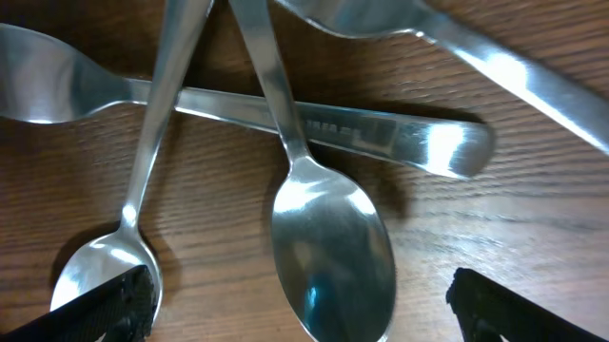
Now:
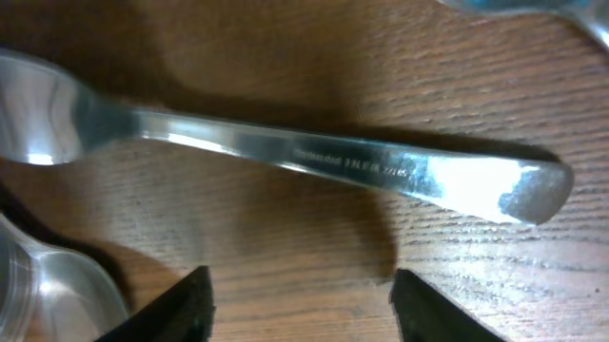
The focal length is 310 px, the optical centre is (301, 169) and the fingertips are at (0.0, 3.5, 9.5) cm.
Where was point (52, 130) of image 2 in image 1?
[52, 94]
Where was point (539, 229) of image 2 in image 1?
[482, 186]
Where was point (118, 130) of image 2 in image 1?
[112, 95]
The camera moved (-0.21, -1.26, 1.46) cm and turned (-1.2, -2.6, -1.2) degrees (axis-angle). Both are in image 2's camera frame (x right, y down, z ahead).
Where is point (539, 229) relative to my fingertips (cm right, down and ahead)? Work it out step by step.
Match in image 1: (482, 186)
Lens distortion: small
With the camera's turn undone = (482, 186) rotated by (1.2, 2.6, 1.2) degrees = (501, 184)
Disparity in y = 184 - 229 = -45 px
Pixels from centre = 184 - 169 = 15 px
Depth = (focal length × move down - pixels from centre × move ahead) / disparity = (310 × (-1.26) - 15 × 1.46) / (-45) = (-390.6 - 21.9) / (-45) = -412.5 / (-45) = 9.2 cm
Right of the camera = (x - centre x) × depth / focal length = (539 - 301) × 9.2 / 310 = 7.1 cm
Down from the camera = (y - centre y) × depth / focal length = (229 - 169) × 9.2 / 310 = 1.8 cm
From the fingertips = (right, down, depth) - fingertips = (7.1, 1.8, 9.2) - (0.0, 3.5, 9.5) = (7.1, -1.7, -0.3) cm
Would the fingertips close on that exact spot? no
